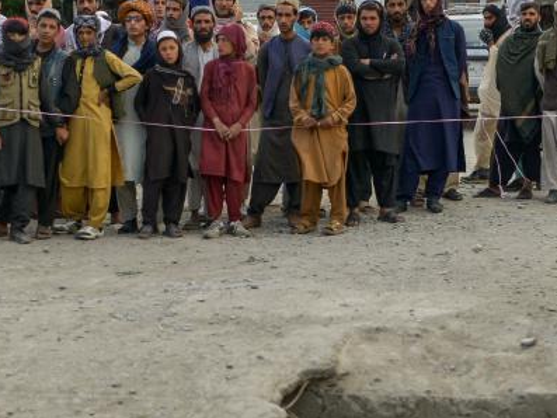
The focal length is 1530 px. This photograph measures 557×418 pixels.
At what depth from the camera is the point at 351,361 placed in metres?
7.09

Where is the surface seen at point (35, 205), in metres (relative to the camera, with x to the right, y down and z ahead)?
(-1.65, -0.02, 10.38)

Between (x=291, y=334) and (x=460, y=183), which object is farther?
(x=460, y=183)

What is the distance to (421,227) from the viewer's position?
1043cm

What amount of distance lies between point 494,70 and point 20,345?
636cm

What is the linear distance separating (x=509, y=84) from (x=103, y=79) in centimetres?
356

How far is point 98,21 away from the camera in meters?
10.4

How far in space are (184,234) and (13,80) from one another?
1.55 meters

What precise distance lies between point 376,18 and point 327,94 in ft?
2.60

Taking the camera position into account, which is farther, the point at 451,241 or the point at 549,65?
the point at 549,65

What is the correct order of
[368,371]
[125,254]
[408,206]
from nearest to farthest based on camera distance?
[368,371]
[125,254]
[408,206]

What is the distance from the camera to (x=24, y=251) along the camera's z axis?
9.71m

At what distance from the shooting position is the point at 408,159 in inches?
447

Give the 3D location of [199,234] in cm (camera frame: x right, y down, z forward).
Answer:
(-53, 18, 1039)

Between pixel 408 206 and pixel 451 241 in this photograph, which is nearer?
pixel 451 241

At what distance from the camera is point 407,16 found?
11.5m

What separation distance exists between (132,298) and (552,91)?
4883 millimetres

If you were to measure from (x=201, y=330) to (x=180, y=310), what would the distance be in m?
0.37

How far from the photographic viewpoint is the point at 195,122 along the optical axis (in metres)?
10.5

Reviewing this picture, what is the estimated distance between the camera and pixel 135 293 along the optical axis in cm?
824

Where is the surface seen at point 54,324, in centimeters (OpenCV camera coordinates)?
(-111, 57, 754)

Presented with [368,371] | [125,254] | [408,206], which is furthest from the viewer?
[408,206]

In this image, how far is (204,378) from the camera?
6.73 m
